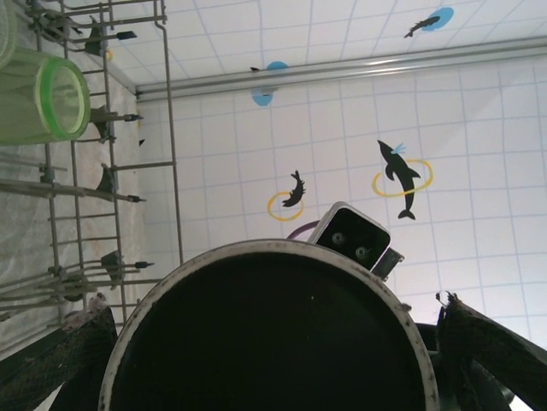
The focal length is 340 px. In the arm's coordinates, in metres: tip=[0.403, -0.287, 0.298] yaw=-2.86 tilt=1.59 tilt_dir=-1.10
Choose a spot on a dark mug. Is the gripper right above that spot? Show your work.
Dark mug: at (269, 342)
Going straight down, the gripper lands at: (222, 328)
Offset right in the image ~ 0.001 m
Offset up in the image ~ -0.006 m
Image right, in the arm's axes = (cos(yaw), sin(yaw)) = (cos(-2.86), sin(-2.86)) = (-0.961, -0.278)
Image up, in the arm's axes = (-sin(yaw), cos(yaw)) = (0.278, -0.961)
Move = offset right * image right + offset up * image up = 0.001 * (-0.961, -0.278) + (-0.006) * (0.278, -0.961) = (-0.003, 0.005) m
Target = tip + move = (0.403, -0.287) + (-0.003, 0.005) = (0.400, -0.282) m
Length of the move = sqrt((-0.003)**2 + 0.005**2) = 0.006 m
Lined up (within 0.02 m)? 0.006 < 0.02, so yes
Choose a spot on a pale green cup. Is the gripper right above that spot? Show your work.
Pale green cup: at (42, 94)
Going straight down, the gripper lands at: (222, 328)
Offset right in the image ~ -0.089 m
Offset up in the image ~ 0.167 m
Image right, in the arm's axes = (cos(yaw), sin(yaw)) = (cos(-2.86), sin(-2.86)) = (-0.961, -0.278)
Image up, in the arm's axes = (-sin(yaw), cos(yaw)) = (0.278, -0.961)
Move = offset right * image right + offset up * image up = -0.089 * (-0.961, -0.278) + 0.167 * (0.278, -0.961) = (0.132, -0.136) m
Target = tip + move = (0.403, -0.287) + (0.132, -0.136) = (0.535, -0.423) m
Length of the move = sqrt(0.132**2 + (-0.136)**2) = 0.190 m
Lined up (within 0.02 m)? 0.190 >= 0.02, so no
